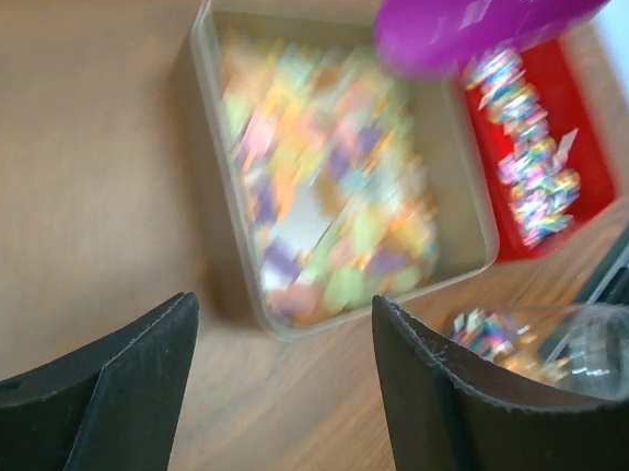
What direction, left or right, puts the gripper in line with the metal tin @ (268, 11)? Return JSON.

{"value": "left"}

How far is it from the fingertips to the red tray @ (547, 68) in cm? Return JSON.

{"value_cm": 42.6}

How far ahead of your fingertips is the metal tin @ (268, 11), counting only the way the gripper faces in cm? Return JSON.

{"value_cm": 19.1}

